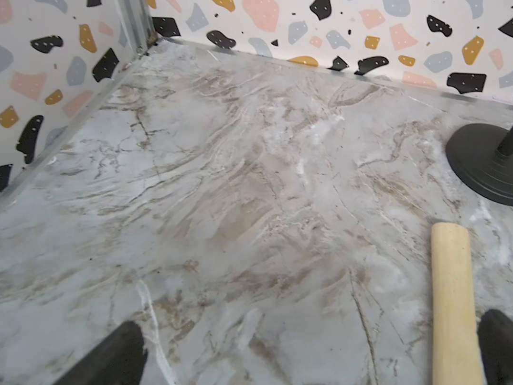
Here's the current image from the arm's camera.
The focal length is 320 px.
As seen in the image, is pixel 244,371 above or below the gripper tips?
below
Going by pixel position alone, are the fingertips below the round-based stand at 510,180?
yes
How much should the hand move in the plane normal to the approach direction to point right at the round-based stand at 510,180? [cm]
right 22.7, down 9.2
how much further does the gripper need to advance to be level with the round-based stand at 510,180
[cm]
23.4
